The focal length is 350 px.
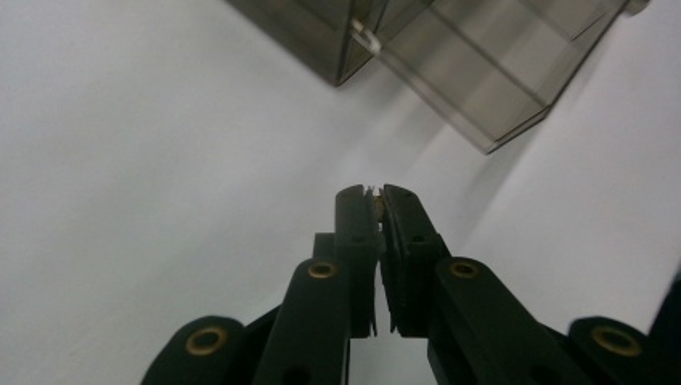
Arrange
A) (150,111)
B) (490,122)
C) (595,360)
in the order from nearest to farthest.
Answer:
(595,360), (150,111), (490,122)

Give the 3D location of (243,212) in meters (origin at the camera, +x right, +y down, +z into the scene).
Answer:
(-0.042, 0.008, 0.149)

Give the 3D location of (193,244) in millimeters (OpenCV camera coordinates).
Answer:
(-60, 21, 143)

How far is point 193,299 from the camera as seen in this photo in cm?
13.6

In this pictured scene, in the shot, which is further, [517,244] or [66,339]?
[517,244]

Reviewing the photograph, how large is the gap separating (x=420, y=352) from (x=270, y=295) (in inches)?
2.58

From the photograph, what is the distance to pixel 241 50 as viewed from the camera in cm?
17.4

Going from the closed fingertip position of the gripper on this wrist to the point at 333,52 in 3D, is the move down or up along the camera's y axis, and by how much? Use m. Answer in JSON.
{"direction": "up", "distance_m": 0.067}

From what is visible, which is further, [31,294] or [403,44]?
[403,44]

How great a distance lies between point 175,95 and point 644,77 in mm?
269

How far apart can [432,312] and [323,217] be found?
8.3 centimetres

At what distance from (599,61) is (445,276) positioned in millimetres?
219

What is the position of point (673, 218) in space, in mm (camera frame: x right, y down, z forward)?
(176, 14, 183)

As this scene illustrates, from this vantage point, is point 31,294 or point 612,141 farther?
point 612,141

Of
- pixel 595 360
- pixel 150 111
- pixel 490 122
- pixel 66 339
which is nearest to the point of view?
pixel 595 360

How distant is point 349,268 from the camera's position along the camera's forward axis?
72 millimetres

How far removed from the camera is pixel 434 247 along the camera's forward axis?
77 millimetres

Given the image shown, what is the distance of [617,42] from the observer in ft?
0.717

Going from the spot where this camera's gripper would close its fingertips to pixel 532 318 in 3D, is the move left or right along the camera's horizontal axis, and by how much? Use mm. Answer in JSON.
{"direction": "right", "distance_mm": 23}

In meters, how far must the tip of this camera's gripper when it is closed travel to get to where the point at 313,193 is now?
0.049

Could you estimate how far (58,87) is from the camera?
15.4 cm

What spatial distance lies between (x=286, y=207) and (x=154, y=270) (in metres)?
0.058

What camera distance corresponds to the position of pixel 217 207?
0.149 metres

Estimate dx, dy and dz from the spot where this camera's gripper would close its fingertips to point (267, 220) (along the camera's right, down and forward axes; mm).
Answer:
(-41, 5, 37)

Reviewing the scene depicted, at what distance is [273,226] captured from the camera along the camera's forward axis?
15.0cm

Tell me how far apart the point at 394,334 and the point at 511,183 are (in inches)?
3.73

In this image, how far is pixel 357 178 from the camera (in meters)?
0.162
